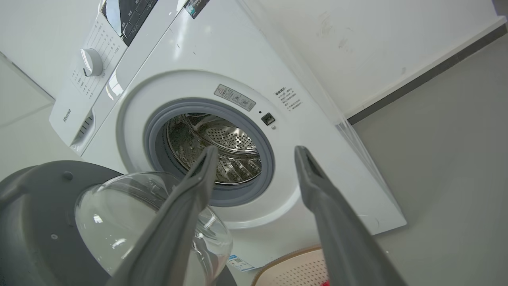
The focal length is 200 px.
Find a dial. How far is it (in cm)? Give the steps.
Position in the image: (92, 60)
Opposite edges: (90, 48), (93, 75)
Size in pixels = √((93 − 90)² + (75 − 48)²) = 27 px
Actual size ≈ 5.3 cm
Depth = focal length × actual size / size in pixels = 200 × 5.3 / 27 = 39.3 cm
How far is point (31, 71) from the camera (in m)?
1.084
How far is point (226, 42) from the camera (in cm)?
33.6
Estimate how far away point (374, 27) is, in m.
0.773
